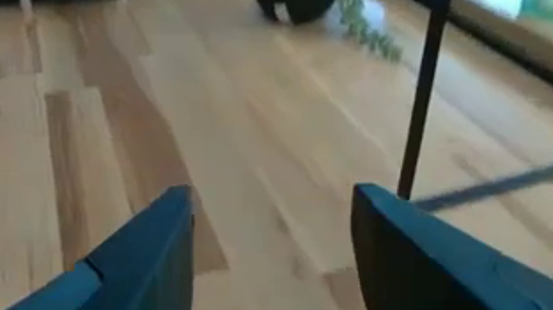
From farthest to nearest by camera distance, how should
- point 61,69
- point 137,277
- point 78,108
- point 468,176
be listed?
1. point 61,69
2. point 78,108
3. point 468,176
4. point 137,277

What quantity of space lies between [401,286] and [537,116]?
432 millimetres

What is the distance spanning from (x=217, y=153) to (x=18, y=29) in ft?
0.994

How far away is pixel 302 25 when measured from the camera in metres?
0.597

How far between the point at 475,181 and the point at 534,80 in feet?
0.573

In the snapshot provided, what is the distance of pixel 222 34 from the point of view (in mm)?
574

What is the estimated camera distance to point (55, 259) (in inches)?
12.69

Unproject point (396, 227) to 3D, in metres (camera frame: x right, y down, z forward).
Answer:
(0.017, 0.011, 0.088)

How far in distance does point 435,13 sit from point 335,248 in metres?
0.143

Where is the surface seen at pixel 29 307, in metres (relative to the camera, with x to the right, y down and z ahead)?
(-0.027, 0.017, 0.062)

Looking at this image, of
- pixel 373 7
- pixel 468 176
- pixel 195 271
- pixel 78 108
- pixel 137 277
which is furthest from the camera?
pixel 373 7

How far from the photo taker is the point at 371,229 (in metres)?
0.097

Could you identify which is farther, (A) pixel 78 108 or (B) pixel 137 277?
(A) pixel 78 108

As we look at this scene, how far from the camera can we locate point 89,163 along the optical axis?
39.4cm

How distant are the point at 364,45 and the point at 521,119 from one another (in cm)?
16.6

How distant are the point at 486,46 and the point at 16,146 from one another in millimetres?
438

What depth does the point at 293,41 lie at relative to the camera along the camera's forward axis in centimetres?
56.8

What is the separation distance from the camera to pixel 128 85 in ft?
1.585

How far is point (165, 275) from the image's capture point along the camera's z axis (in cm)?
7.6

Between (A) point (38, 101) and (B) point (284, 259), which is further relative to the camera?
(A) point (38, 101)

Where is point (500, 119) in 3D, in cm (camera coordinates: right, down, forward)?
(17.4, -2.9, 46.5)

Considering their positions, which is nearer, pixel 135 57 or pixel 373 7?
pixel 135 57

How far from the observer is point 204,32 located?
0.576 metres
